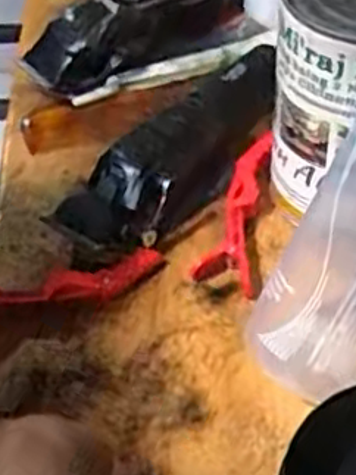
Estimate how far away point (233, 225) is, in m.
0.462
